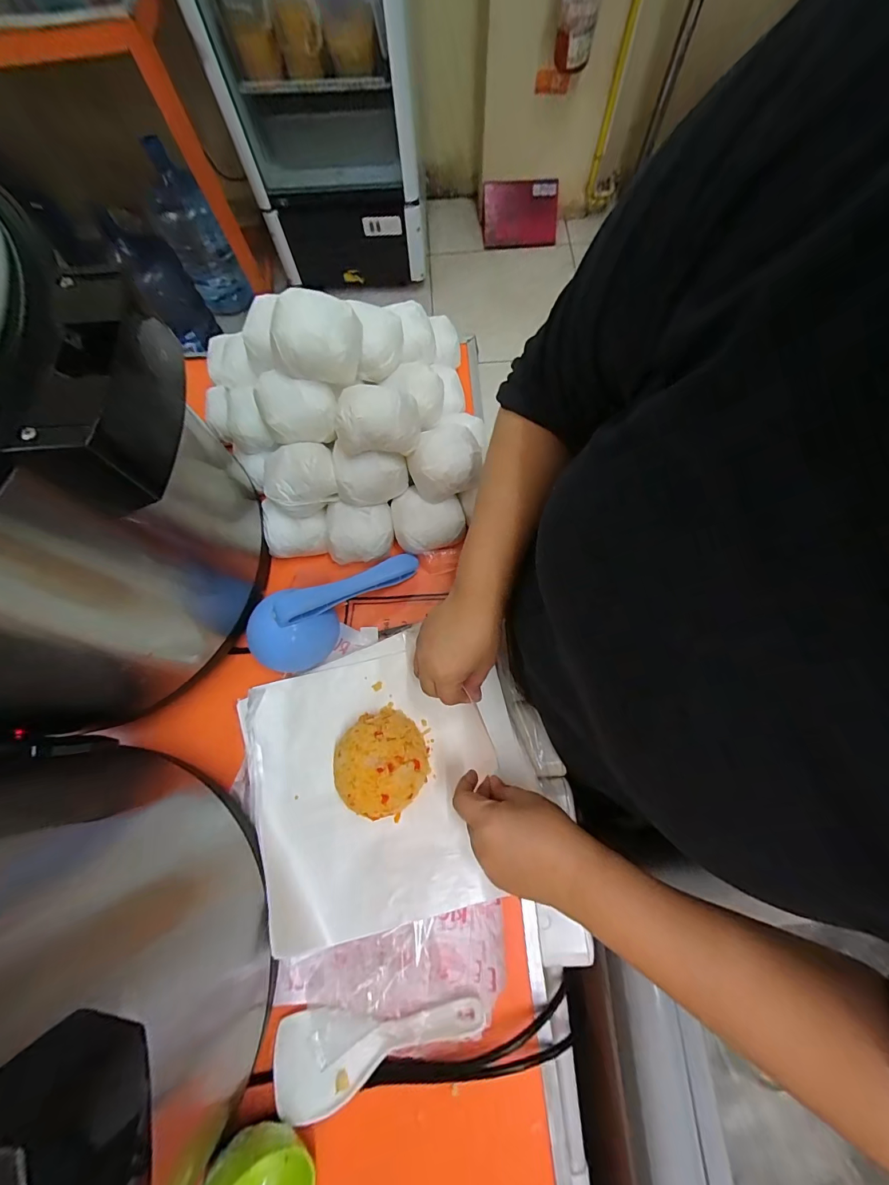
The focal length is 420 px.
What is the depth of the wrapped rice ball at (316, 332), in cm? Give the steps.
Opposite edges: (317, 291), (317, 382)
Real span ≈ 9.2 cm
Span in the image = 382 - 291 = 91 px
Distance from the camera = focal length * real span / span in the image = 420 * 9.2 / 91 = 42.5 cm
